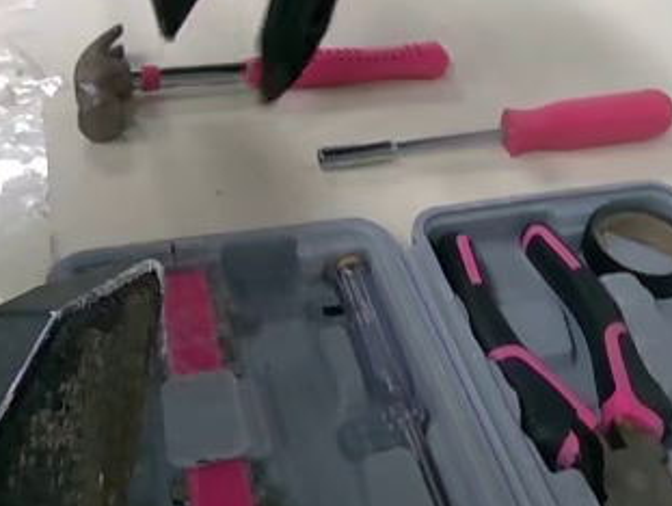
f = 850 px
1. farther from camera: pixel (x=320, y=347) or pixel (x=446, y=100)?
It's pixel (x=446, y=100).
2. How distant is pixel (x=260, y=308) from pixel (x=320, y=347) in cm?
Around 2.6 cm, point to point.
3. Report the depth value at pixel (x=601, y=368). Measure in cm.
The depth is 26.6 cm.
4. Distance of pixel (x=353, y=191) from the lens in cm?
34.7 cm, roughly.
5. Depth reading at pixel (x=290, y=351) in cm?
It's about 27.8 cm away.
6. the depth at pixel (x=176, y=407) in cm?
I'd estimate 24.8 cm.
7. What's the range from the camera to pixel (x=260, y=308) in cm?
It's 29.1 cm away.
8. How far off is pixel (x=601, y=368) from pixel (x=446, y=100) in cm?
17.7 cm or so.
